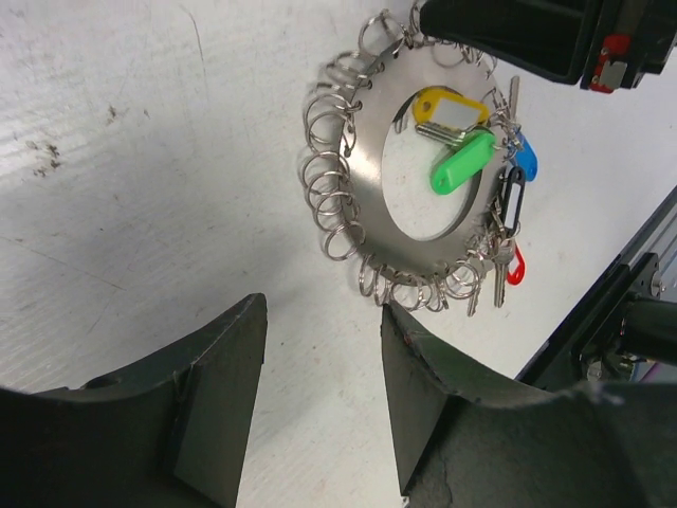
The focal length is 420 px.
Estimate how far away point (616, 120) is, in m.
0.388
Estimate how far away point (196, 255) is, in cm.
17.0
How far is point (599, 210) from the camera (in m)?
0.387
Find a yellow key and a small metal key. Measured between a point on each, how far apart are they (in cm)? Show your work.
Yellow key: pixel (440, 106), depth ≈ 24.4 cm
Small metal key: pixel (504, 256), depth ≈ 29.5 cm
Offset across the image ≈ 10.5 cm
Depth offset = 29.5 - 24.4 = 5.1 cm
Distance = √(offset across the image² + depth offset²) = √(10.5² + 5.1²) = 11.7 cm
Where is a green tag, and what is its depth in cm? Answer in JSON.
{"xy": [459, 168], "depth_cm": 24.6}
